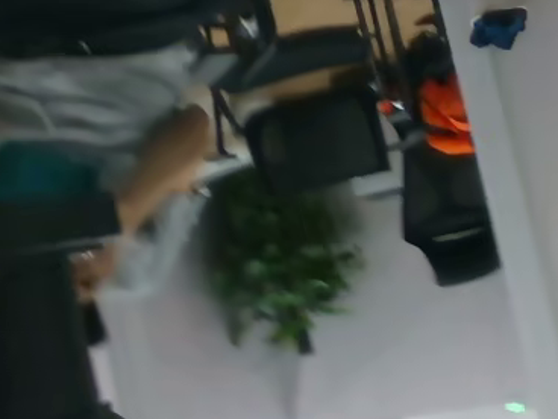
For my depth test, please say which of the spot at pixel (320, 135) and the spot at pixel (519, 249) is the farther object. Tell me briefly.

The spot at pixel (320, 135), I'd say.

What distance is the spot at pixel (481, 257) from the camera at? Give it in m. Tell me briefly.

Its depth is about 2.63 meters.

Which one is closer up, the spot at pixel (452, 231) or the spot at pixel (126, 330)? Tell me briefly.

The closer one is the spot at pixel (452, 231).

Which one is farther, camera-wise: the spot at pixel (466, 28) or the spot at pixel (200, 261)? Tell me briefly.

The spot at pixel (200, 261) is deeper.

